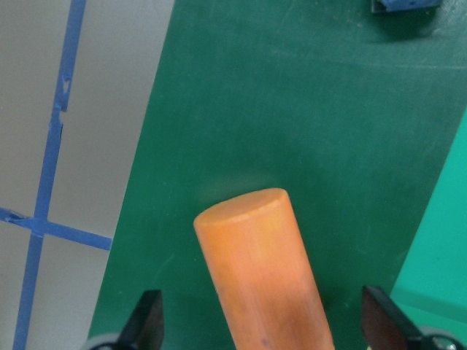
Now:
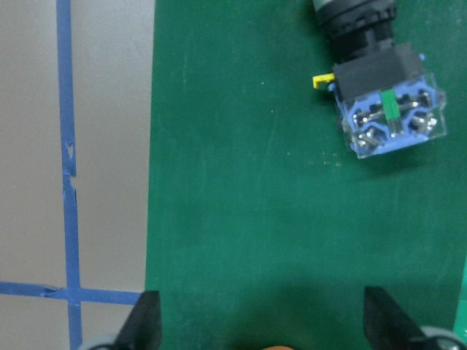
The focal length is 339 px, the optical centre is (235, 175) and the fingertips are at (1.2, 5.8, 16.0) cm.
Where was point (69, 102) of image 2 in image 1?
[75, 38]
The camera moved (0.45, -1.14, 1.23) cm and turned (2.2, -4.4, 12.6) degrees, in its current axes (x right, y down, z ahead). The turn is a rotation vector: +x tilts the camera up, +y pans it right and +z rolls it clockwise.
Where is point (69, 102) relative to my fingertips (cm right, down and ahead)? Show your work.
In image 1: (75, 38)
Lens distortion: small
Corrected for the turn = (75, 38) rotated by (-2.2, 4.4, -12.6) degrees = (84, 91)
Disparity in x = 84 - 69 = 15 px
Pixels from centre = 84 - 235 = -151 px
Depth = (focal length × move right - pixels from centre × move ahead) / disparity = (339 × 0.45 - (-151) × 1.23) / 15 = (152.55 - (-185.73)) / 15 = 338.28 / 15 = 22.6 cm
Right of the camera = (x - centre x) × depth / focal length = (69 - 235) × 22.6 / 339 = -11.1 cm
Down from the camera = (y - centre y) × depth / focal length = (102 - 175) × 22.6 / 339 = -4.9 cm
From the fingertips = (right, down, depth) - fingertips = (-11.1, -4.9, 22.6) - (1.2, 5.8, 16.0) = (-12.3, -10.7, 6.6) cm
Is that point where the fingertips would close? no
